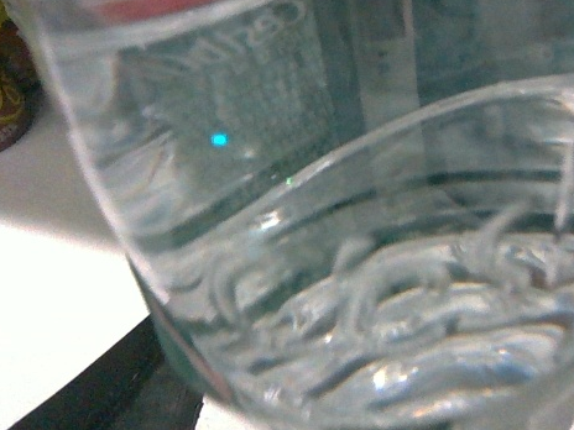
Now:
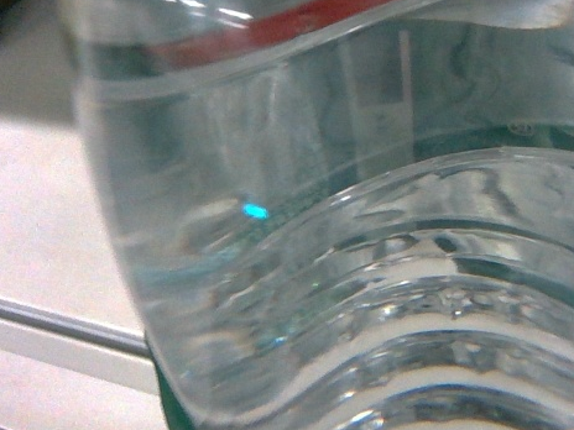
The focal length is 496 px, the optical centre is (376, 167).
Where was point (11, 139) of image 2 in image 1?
[36, 249]
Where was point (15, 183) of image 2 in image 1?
[33, 313]
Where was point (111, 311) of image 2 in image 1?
out of view
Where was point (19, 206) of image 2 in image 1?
[34, 349]
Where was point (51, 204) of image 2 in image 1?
[71, 349]
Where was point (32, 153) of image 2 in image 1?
[56, 272]
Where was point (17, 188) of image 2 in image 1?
[35, 321]
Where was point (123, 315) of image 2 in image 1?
out of view
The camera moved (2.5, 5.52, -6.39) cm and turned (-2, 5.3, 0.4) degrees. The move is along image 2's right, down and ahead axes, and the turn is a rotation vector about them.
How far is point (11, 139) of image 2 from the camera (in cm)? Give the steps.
Same point in image 1: (36, 249)
Lens distortion: small
Corrected for the turn = (36, 249) rotated by (2, -5.3, -0.4) degrees = (-33, 239)
Shift in y = 239 − 139 = 100 px
Pixels from centre = 239 − 167 = 72 px
Depth = (focal length × move down − pixels from centre × move ahead) ÷ shift = (496 × 5.52 − 72 × (-6.39)) ÷ 100 = (2737.92 − (-460.08)) ÷ 100 = 3198 ÷ 100 = 32.0 cm
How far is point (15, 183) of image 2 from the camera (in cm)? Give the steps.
Same point in image 1: (33, 313)
Lens distortion: small
Corrected for the turn = (33, 313) rotated by (2, -5.3, -0.4) degrees = (-35, 307)
Shift in y = 307 − 183 = 124 px
Pixels from centre = 307 − 167 = 140 px
Depth = (focal length × move down − pixels from centre × move ahead) ÷ shift = (496 × 5.52 − 140 × (-6.39)) ÷ 124 = (2737.92 − (-894.6)) ÷ 124 = 3632.52 ÷ 124 = 29.3 cm
